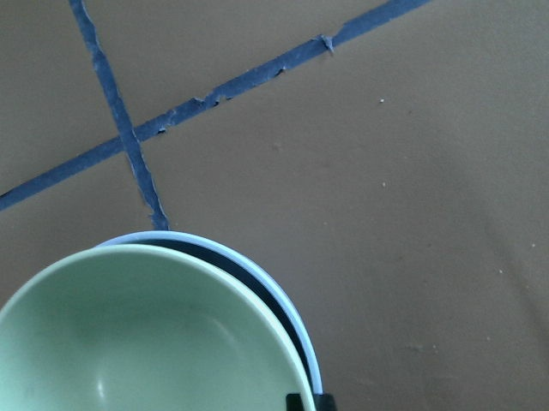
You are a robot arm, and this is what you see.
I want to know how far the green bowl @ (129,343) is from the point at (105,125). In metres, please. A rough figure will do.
0.13 m
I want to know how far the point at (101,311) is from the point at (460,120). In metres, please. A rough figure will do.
0.20 m
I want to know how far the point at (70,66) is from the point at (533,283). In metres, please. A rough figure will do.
0.28 m
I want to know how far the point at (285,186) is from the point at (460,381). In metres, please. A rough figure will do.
0.13 m
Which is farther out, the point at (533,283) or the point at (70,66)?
the point at (70,66)
